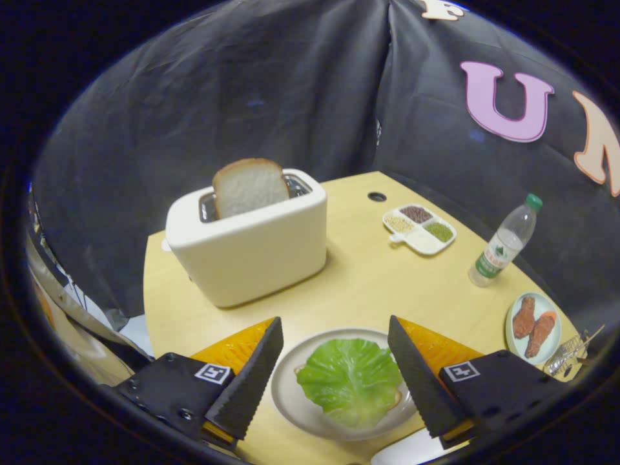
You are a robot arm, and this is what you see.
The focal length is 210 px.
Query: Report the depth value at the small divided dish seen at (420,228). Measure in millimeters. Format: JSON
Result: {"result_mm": 438}
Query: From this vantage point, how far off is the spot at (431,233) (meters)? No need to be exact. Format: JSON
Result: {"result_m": 0.43}
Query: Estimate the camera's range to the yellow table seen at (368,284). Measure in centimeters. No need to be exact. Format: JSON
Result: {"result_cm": 35}
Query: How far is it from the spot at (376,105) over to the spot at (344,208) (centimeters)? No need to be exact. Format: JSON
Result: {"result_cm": 52}
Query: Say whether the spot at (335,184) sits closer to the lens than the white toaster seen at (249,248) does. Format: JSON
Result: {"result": false}
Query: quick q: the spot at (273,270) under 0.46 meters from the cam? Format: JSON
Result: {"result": true}
